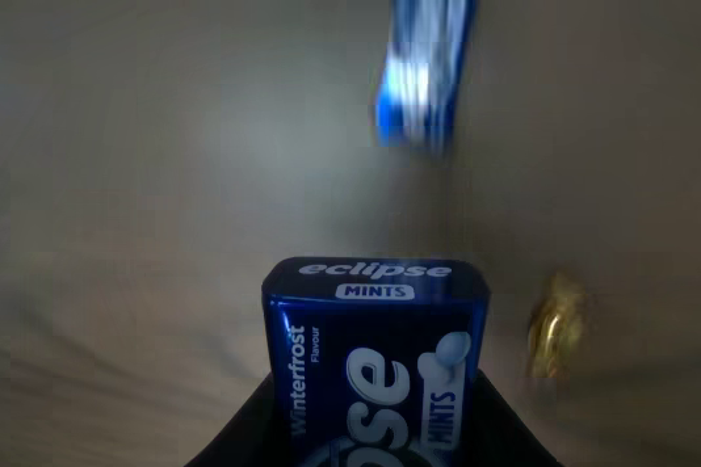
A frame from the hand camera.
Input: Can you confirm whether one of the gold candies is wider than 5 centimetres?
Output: No.
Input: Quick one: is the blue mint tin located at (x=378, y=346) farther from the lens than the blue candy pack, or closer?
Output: Closer.
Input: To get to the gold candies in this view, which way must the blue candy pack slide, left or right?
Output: Right.
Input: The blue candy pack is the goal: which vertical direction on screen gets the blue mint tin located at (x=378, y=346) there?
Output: Up.
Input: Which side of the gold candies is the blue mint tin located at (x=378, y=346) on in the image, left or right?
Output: Left.
